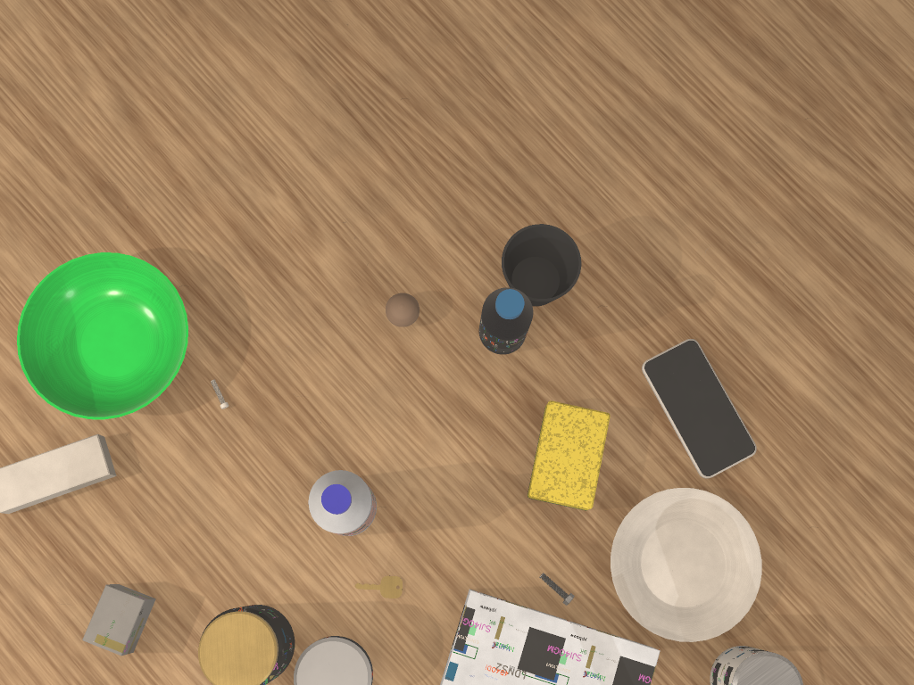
Query: I need to know which of the cup @ (541, 263) and the bottle @ (342, 503) is farther from the camera.
Result: Looks like the cup.
Query: How far away from the viewer does the plate @ (685, 565) sit?
Result: I'd estimate 1.34 m.
Query: Is the gap between the camera and the bowl @ (103, 335) smaller than 0.96 m?
Result: no
Query: Tell me the distance from the camera to the surface at (693, 276).
Result: Roughly 1.41 m.
Query: How far are the bowl @ (103, 335) and the cup @ (541, 263) from each other?
Result: Straight line: 0.52 m.
Query: What's the z-distance of the surface at (45, 20) from the camera?
Result: Maybe 1.46 m.
Query: What's the depth to the surface at (486, 164)?
Result: Around 1.43 m.
